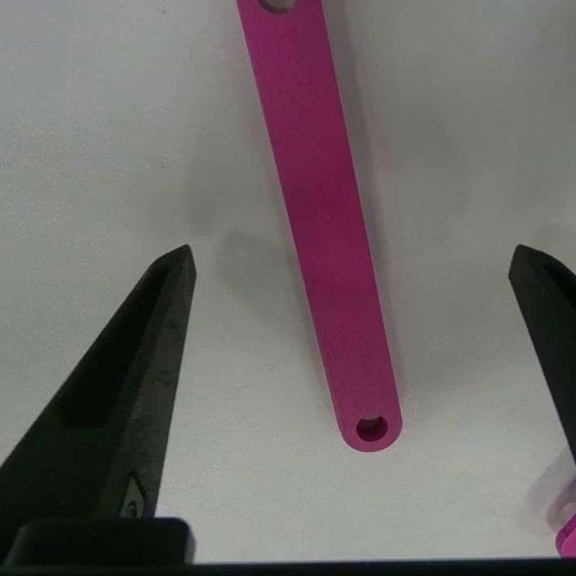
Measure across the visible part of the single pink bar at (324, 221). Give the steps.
True size ≈ 1.8 cm
Opposite edges: (290, 229), (363, 213)
Size in the image = √((363 - 290)² + (229 - 213)²) = 75 px
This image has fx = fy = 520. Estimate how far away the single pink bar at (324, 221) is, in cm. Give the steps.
Distance from the camera = focal length × true size / size in the image = 520 × 1.8 / 75 = 12.5 cm
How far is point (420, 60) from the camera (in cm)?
12.4
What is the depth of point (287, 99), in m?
0.119
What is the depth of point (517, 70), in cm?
12.6
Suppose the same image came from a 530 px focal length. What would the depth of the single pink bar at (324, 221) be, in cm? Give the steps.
Distance from the camera = focal length × true size / size in the image = 530 × 1.8 / 75 = 12.7 cm
